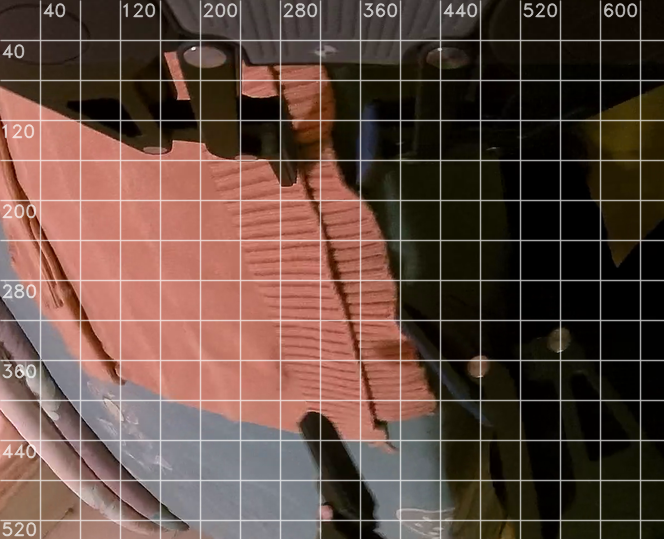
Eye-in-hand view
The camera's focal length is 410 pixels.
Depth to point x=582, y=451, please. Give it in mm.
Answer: 84 millimeters.
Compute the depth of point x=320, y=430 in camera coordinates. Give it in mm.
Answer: 167 millimeters.
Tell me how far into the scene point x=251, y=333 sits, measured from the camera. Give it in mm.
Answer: 243 millimeters.
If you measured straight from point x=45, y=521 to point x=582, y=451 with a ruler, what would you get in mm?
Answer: 2949 millimeters.
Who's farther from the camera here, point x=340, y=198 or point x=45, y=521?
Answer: Point x=45, y=521.
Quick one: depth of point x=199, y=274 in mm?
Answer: 236 millimeters.
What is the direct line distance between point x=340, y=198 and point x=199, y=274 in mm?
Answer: 114 millimeters.
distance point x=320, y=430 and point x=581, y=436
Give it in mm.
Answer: 110 millimeters.
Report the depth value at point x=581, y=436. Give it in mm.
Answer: 86 millimeters.
